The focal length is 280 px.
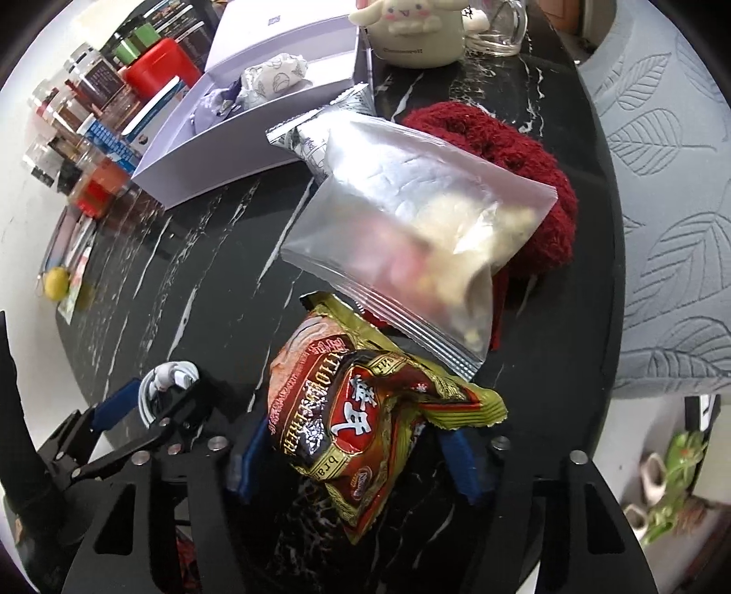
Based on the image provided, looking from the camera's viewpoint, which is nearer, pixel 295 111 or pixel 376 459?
pixel 376 459

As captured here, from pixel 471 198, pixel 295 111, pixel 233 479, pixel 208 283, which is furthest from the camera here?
pixel 208 283

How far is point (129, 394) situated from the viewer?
0.15m

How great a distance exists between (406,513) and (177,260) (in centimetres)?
24.2

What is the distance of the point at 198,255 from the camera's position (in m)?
0.19

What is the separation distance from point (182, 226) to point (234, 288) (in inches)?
4.26

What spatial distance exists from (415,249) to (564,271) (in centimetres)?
9.8

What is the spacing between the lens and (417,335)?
9.2 centimetres

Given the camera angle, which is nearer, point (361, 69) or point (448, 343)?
point (448, 343)

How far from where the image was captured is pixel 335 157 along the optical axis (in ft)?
0.34

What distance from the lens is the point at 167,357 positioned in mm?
173

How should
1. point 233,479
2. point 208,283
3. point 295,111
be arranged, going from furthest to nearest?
1. point 208,283
2. point 295,111
3. point 233,479

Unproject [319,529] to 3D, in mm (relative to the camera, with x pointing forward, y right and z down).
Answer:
(116, -21, 116)

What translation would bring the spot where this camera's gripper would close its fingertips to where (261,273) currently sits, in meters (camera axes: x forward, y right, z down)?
(0.039, -0.063, -0.061)

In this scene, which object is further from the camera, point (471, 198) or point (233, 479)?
point (471, 198)

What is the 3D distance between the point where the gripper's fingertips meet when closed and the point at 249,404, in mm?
68

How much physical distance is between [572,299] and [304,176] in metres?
0.19

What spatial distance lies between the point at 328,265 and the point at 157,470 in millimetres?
96

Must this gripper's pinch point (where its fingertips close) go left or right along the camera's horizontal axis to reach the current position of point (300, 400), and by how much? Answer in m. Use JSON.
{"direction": "left", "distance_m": 0.019}

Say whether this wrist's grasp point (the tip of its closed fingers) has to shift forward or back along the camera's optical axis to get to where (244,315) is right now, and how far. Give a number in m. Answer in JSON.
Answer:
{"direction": "forward", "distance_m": 0.034}

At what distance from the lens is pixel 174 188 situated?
7.96 inches

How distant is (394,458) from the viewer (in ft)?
0.31

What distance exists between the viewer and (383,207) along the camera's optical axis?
0.10m

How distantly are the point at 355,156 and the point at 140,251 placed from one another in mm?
264

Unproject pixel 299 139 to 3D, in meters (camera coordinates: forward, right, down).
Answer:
(0.119, -0.030, -0.086)

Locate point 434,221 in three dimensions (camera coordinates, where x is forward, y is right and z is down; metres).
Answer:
(0.087, 0.025, -0.030)

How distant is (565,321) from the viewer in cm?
11.6
